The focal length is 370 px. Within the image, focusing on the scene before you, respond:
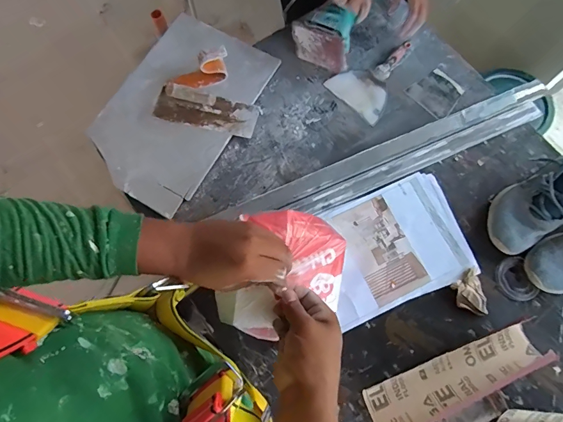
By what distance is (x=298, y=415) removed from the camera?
0.376m

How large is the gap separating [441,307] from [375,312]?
122 mm

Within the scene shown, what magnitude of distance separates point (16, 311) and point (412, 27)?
0.810 meters

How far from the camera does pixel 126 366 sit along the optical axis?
0.318 meters

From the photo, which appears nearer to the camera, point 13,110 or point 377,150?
point 377,150

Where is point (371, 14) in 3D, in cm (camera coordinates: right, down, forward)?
(21.1, -46.1, 86.4)

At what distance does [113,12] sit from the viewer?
1.742 metres

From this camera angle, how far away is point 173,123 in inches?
30.62

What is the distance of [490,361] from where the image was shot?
631 millimetres

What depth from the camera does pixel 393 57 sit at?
0.802 metres

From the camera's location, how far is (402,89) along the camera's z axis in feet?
2.631

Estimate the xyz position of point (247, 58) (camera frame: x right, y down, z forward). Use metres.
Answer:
(-0.075, -0.336, 0.811)

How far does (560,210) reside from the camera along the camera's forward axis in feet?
2.122

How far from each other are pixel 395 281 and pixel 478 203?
239 millimetres

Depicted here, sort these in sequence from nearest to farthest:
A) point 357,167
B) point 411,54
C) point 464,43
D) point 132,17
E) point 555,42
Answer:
point 357,167
point 411,54
point 555,42
point 464,43
point 132,17

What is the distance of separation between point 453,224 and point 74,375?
26.09 inches

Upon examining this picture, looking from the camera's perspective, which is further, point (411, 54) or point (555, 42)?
point (555, 42)

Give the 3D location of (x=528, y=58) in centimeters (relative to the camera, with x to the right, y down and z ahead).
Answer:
(94.2, -58.1, 140.4)

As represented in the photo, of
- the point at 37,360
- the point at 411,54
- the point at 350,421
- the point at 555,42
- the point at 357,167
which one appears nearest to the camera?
the point at 37,360

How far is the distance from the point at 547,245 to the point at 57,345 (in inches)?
30.43

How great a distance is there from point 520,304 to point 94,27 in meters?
2.000

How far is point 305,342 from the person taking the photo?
38.9 centimetres
